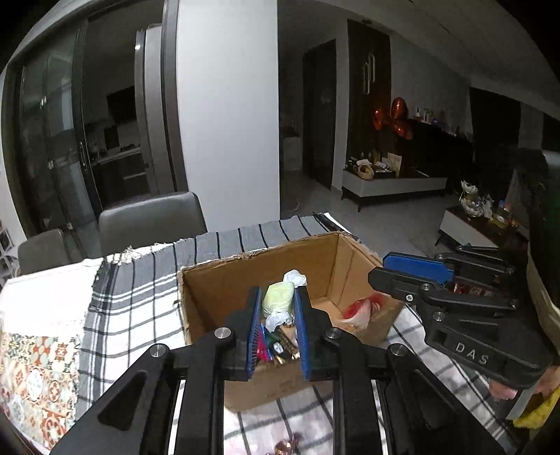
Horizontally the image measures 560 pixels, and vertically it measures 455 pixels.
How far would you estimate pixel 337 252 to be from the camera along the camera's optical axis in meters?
0.323

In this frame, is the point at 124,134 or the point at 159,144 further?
the point at 124,134

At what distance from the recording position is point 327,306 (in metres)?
0.368

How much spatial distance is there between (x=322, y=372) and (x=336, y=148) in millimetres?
2753

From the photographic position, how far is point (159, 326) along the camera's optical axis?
12.99 inches

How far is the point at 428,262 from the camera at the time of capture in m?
0.131

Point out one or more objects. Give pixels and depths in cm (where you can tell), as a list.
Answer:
- table [133,298]: 38.0 cm
- blurred red packet [361,308]

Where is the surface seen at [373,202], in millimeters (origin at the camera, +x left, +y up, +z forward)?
(-1184, 445, 2445)

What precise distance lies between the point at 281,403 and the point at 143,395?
0.858 ft

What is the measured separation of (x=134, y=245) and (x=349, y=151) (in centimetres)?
236.5

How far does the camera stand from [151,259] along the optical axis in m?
0.493

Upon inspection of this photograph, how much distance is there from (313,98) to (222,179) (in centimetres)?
233.0

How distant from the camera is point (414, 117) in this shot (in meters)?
2.143

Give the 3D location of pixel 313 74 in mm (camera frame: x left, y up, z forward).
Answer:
(-521, 2361, 2414)

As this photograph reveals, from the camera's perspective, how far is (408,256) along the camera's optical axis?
5.79 inches

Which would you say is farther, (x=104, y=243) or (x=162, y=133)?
(x=162, y=133)

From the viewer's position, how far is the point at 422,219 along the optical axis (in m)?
2.134
